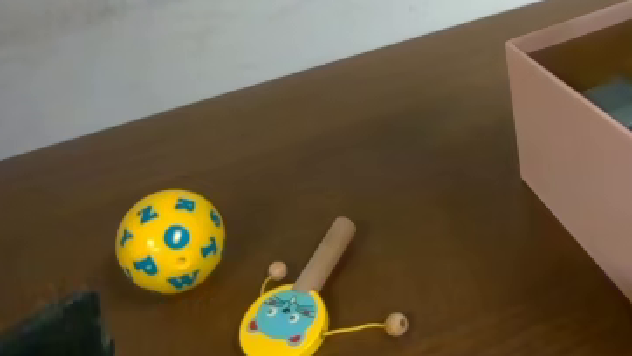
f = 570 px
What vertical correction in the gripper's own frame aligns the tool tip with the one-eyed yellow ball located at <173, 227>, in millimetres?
Move the gripper 132 mm down.
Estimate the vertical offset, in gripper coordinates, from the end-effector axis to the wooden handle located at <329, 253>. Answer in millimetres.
Shift 155 mm down.
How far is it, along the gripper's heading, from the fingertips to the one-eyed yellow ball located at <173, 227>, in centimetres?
About 19.8 cm.
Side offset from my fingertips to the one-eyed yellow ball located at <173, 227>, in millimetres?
122 mm to the left or so.
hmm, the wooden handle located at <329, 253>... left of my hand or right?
Left, no doubt.
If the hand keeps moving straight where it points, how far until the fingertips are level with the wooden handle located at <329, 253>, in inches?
8.0 in or so.
